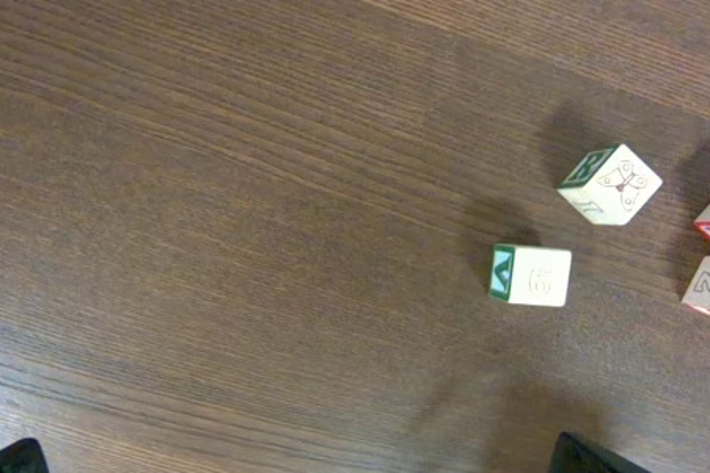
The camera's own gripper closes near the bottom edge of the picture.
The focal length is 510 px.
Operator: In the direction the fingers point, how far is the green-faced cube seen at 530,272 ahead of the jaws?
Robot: 17.4 centimeters
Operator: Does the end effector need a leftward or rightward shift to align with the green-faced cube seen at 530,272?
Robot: right
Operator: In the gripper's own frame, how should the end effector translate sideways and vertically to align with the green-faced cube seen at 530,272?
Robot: right: 12.0 centimeters, down: 4.0 centimeters
